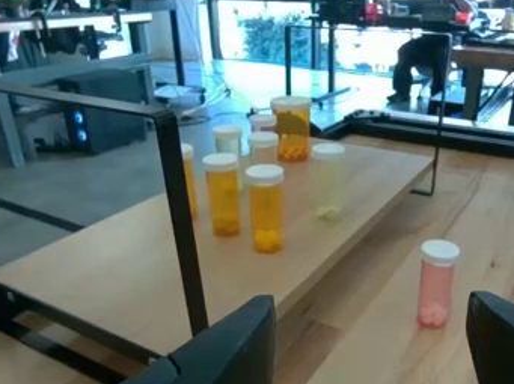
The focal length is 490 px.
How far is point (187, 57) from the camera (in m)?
4.154
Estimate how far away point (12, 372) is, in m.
0.314
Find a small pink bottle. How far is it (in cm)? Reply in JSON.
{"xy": [439, 250], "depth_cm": 33.7}
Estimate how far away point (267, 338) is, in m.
0.095
